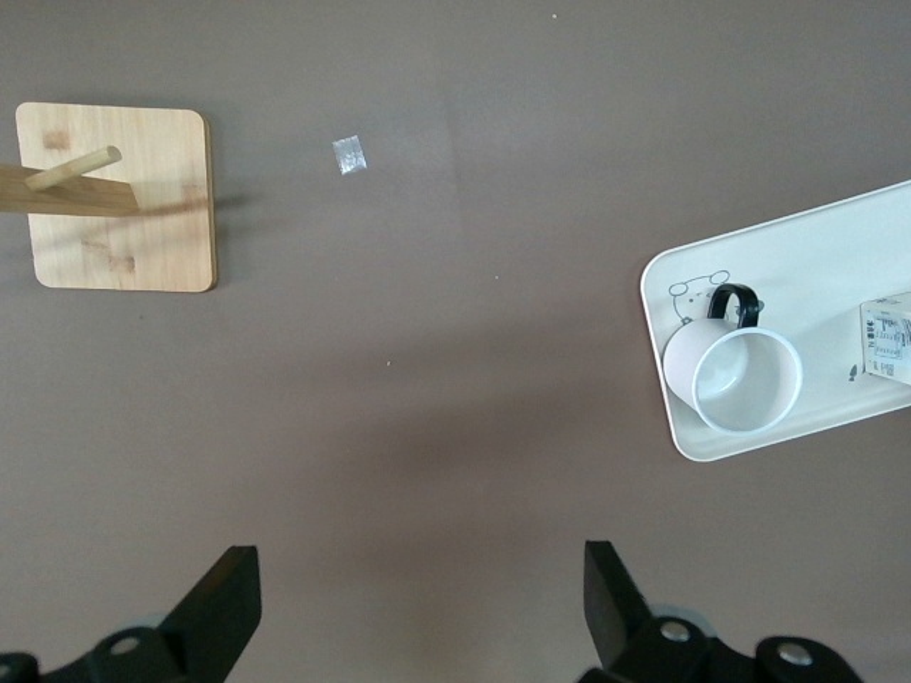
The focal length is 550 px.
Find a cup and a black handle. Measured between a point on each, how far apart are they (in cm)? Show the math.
Cup: pixel (735, 373), depth ≈ 54.3 cm
Black handle: pixel (745, 295), depth ≈ 46.3 cm
Difference in the image plane ≈ 7.7 cm
Depth difference = 54.3 − 46.3 = 8.0 cm
Distance = √(difference in the image plane² + depth difference²) = √(7.7² + 8.0²) = 11.1 cm
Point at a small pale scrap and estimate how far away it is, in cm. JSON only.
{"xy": [349, 152], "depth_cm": 49.3}
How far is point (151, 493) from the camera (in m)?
0.55
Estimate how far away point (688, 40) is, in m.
0.48
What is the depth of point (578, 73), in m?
0.48
